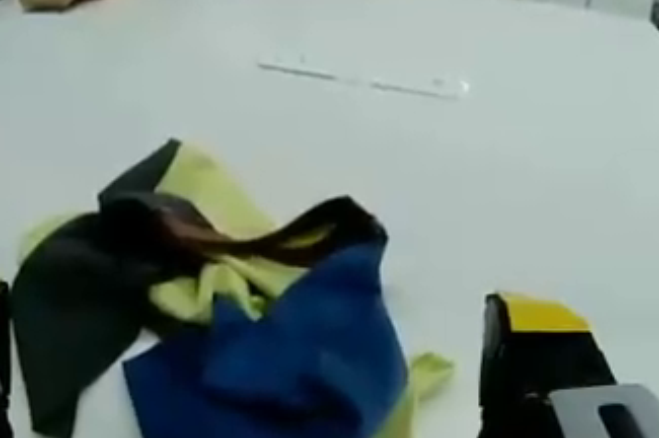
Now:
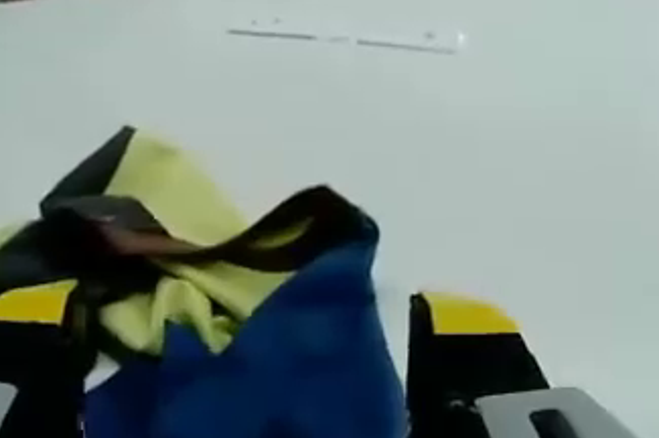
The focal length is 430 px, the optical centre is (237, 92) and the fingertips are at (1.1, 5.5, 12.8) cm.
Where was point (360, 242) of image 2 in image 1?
[371, 243]
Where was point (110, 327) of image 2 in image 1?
[157, 302]
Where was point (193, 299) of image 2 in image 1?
[234, 280]
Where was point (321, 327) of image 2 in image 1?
[338, 307]
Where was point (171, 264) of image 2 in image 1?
[214, 253]
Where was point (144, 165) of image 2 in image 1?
[189, 172]
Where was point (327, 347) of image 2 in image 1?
[344, 323]
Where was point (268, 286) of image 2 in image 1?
[294, 274]
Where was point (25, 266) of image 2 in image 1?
[74, 249]
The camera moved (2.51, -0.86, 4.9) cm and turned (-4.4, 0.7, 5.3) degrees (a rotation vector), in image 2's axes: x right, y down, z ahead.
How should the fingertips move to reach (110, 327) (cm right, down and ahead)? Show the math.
In image 1: (157, 302)
Lens distortion: too large to triangulate
Depth ~ 18.9 cm
Right of the camera ~ -6.5 cm
Down from the camera ~ 12.0 cm
From the fingertips = (right, down, depth) - fingertips = (-6.5, 12.0, 18.9) - (1.1, 5.5, 12.8) = (-7.6, 6.5, 6.1) cm
Between the fingers? no
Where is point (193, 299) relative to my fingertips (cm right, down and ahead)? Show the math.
In image 1: (234, 280)
Lens distortion: significant, but it mostly cancels in the depth
With the camera's turn undone = (234, 280) rotated by (4.4, -0.7, -5.3) degrees = (244, 242)
Parallax in y = 242 - 299 = -57 px
Pixels from centre = 242 - 92 = 150 px
Depth = (focal length * move down - pixels from centre * move ahead) / parallax = (430 * (-0.86) - 150 * 4.9) / (-57) = (-369.8 - 735) / (-57) = -1104.8 / (-57) = 19.4 cm
Right of the camera ~ -2.2 cm
Down from the camera ~ 10.2 cm
From the fingertips = (right, down, depth) - fingertips = (-2.2, 10.2, 19.4) - (1.1, 5.5, 12.8) = (-3.3, 4.7, 6.6) cm
Between the fingers? no
